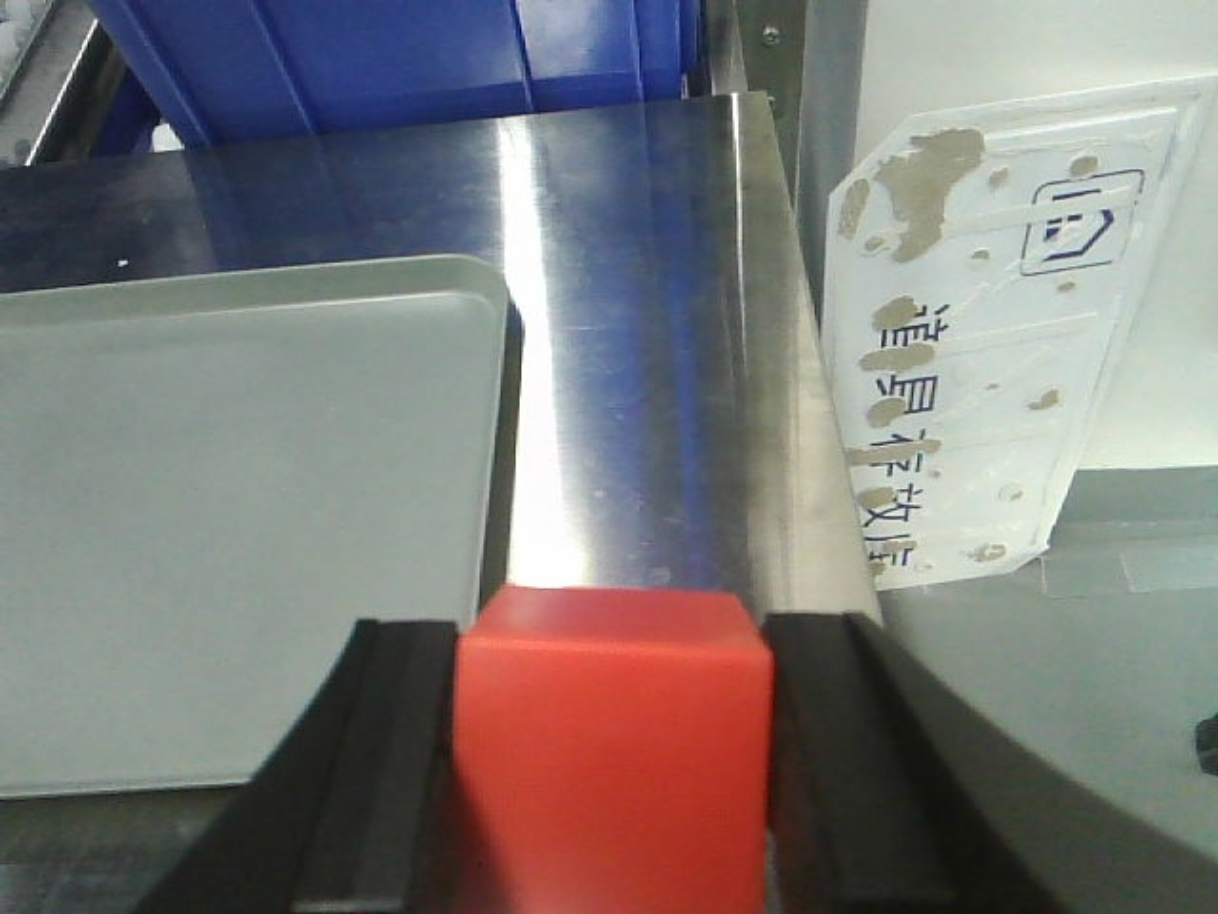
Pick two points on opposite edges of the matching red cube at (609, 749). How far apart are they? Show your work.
Physical size ≈ 3.2 cm
Opposite edges: (453, 749), (769, 749)
Apparent size = 769 − 453 = 316 px
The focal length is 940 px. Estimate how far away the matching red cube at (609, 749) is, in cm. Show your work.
Distance from the camera = focal length × physical size ÷ apparent size = 940 × 3.2 ÷ 316 = 9.5 cm
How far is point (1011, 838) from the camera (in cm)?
6.8
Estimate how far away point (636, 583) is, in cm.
32.8
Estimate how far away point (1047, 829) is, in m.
0.069
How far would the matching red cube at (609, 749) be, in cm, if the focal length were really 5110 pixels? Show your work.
Distance from the camera = focal length × physical size ÷ apparent size = 5110 × 3.2 ÷ 316 = 51.7 cm
